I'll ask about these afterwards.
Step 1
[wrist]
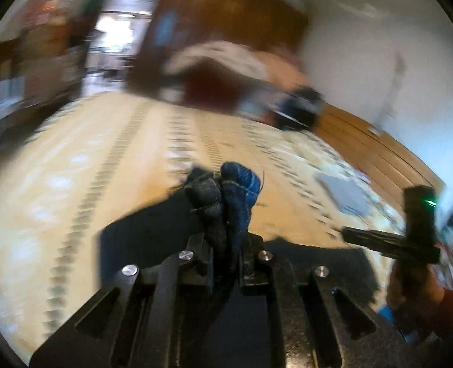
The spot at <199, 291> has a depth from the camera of 6.6 centimetres.
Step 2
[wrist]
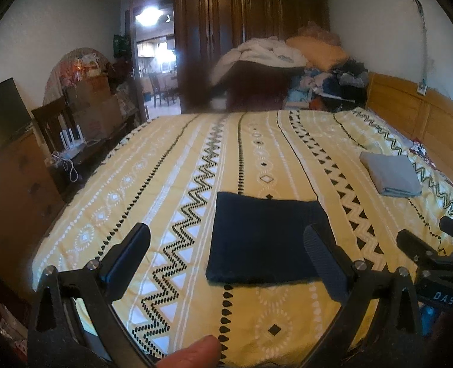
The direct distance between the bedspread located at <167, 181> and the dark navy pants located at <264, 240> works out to 39.4 centimetres.
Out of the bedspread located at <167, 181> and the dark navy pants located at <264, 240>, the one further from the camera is the bedspread.
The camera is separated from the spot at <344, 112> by 117.0 centimetres.
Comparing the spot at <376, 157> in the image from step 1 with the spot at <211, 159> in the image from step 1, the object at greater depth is the spot at <376, 157> in the image from step 1.
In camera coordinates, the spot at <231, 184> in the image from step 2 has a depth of 61.2 centimetres.
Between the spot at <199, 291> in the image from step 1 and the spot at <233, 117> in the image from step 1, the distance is 142.3 centimetres.
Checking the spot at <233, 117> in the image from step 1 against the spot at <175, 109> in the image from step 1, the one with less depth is the spot at <175, 109> in the image from step 1.
